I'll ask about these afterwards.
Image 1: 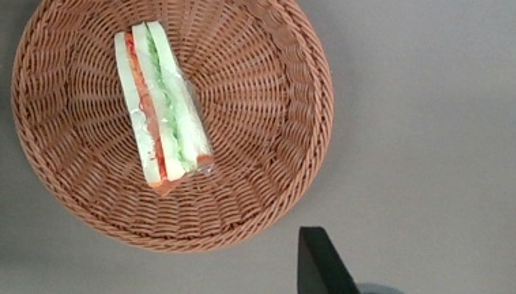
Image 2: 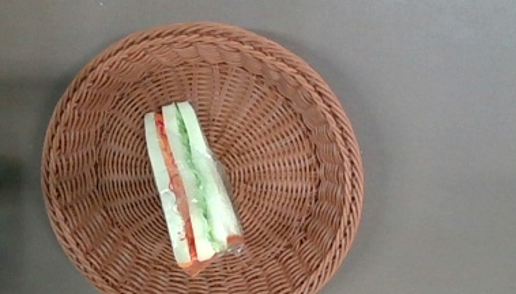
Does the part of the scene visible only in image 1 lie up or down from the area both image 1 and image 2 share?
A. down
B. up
A

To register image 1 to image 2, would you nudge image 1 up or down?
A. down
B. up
A

